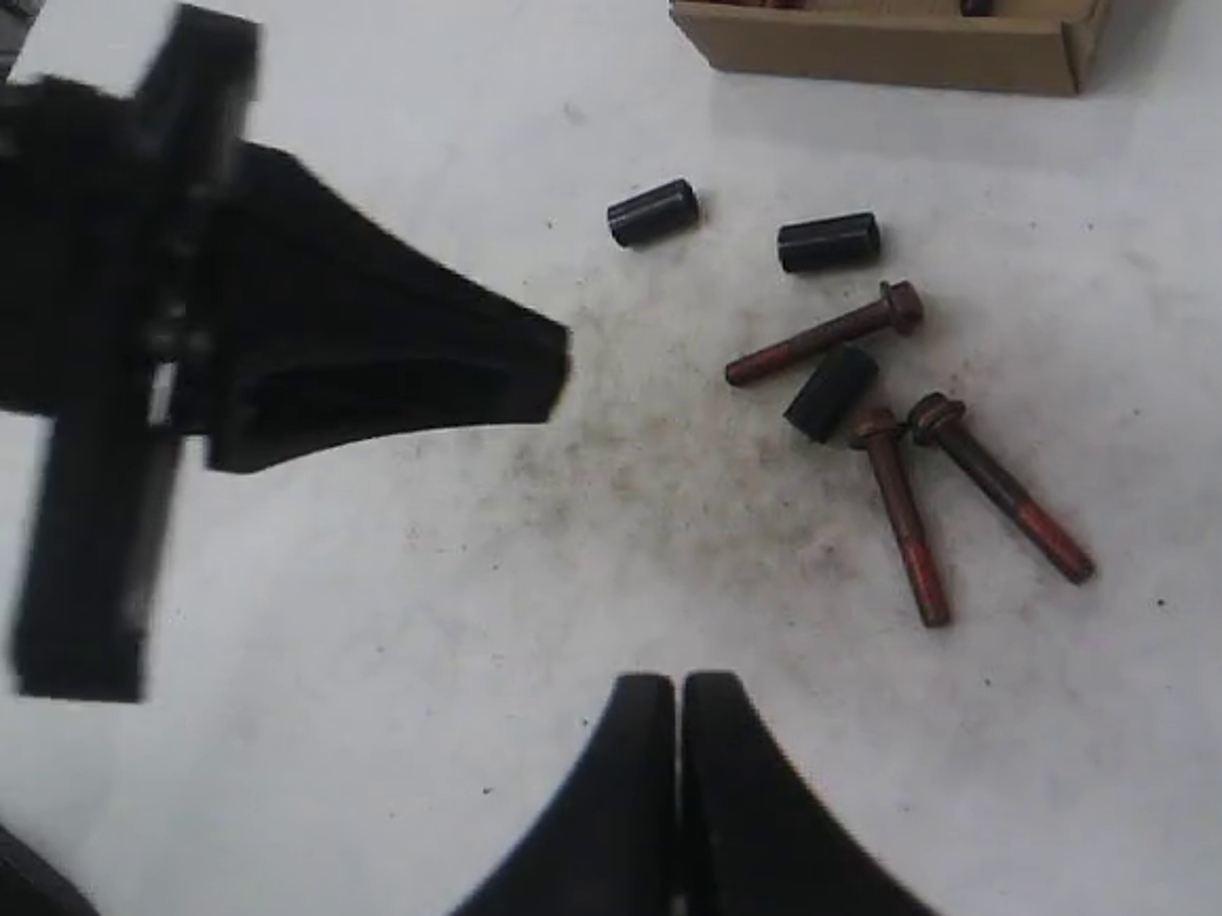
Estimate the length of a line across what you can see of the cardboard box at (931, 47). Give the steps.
True size ~ 15.4 cm
Edge pixels: (697, 47), (1096, 47)
Apparent size = 1096 - 697 = 399 px
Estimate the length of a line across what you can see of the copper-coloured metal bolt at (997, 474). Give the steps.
True size ~ 7.1 cm
Edge pixels: (919, 404), (1091, 559)
Apparent size = sqrt((1091 - 919)**2 + (559 - 404)**2) = 232 px
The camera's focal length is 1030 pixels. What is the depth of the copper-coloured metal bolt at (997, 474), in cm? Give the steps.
Depth = focal length * true size / apparent size = 1030 * 7.1 / 232 = 31.5 cm
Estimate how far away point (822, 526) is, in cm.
35.9
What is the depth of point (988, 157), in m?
0.37
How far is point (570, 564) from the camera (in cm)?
40.0
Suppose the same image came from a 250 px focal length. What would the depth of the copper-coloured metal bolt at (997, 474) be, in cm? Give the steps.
Depth = focal length * true size / apparent size = 250 * 7.1 / 232 = 7.7 cm
